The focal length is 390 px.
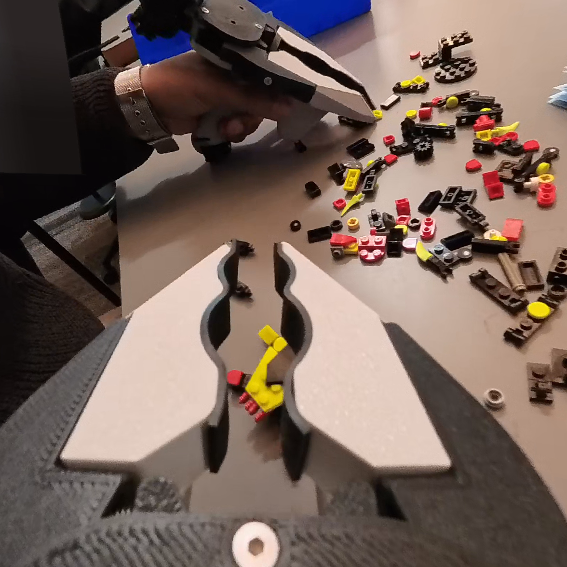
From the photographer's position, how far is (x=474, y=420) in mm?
74

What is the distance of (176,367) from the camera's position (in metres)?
0.080

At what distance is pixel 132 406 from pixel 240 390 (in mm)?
147

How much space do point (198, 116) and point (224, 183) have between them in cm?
6.0

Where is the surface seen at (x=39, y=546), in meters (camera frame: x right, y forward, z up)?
(-0.034, 0.051, -0.036)

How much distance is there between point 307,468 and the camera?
0.249 feet

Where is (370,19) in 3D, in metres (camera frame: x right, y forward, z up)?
(0.098, 0.454, 0.307)

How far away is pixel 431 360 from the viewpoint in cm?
8.6

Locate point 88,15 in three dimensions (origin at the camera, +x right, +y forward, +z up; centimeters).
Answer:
(-44.4, 84.2, 60.6)

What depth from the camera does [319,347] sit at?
3.46 inches

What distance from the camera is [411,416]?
7.4 cm

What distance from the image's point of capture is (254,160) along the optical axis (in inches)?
13.91

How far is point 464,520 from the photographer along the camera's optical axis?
59mm

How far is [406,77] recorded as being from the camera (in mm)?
354
